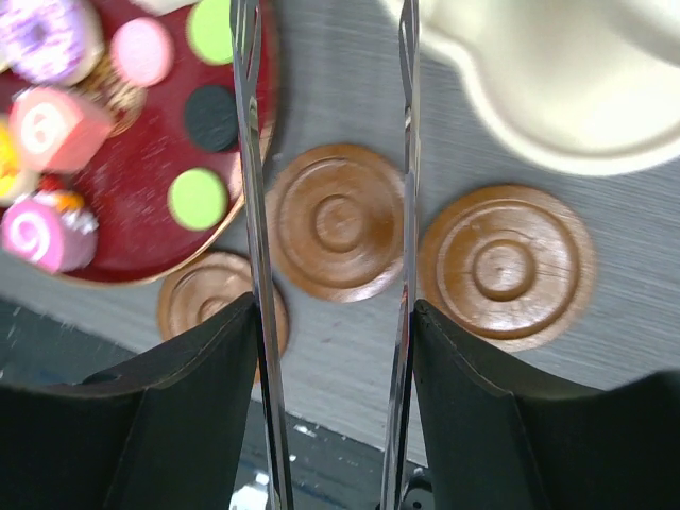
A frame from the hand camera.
**Is the gold emblem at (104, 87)'s pixel x-coordinate greater than half the image width?
A) no B) yes**
A)

**If you read the image row by row starting at the bottom edge, which of the purple donut or the pink roll cake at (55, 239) comes up first?
A) the pink roll cake B) the purple donut**
A)

